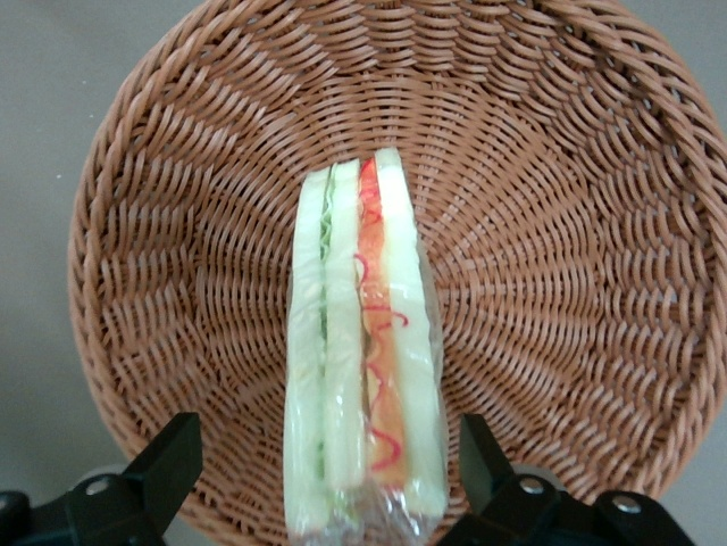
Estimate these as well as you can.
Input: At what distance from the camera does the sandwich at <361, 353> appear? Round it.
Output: approx. 15 cm
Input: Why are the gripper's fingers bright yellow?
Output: They're black, not yellow.
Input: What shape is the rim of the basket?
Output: Round.
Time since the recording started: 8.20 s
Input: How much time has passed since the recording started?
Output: 8.20 s have passed since the recording started.
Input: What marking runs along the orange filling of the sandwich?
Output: A squiggly red line runs along the orange filling.
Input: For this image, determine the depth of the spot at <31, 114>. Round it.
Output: approx. 24 cm
